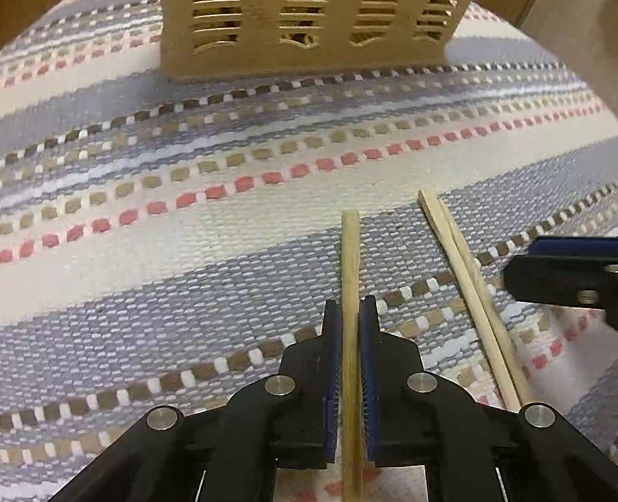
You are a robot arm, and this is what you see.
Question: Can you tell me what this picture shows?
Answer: Black gripper jaws hold a thin, pale stick over a striped surface, with more sticks to the right and a tan slotted container at the top.

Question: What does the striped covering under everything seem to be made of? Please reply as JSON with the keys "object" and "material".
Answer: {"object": "striped covering", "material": "woven fabric"}

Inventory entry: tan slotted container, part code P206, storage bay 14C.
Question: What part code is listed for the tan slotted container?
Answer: The listed part code is P206.

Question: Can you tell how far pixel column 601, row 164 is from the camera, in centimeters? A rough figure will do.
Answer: 22

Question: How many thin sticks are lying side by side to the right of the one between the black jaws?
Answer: There are two sticks lying there.

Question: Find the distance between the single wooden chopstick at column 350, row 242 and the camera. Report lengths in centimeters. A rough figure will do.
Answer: 16

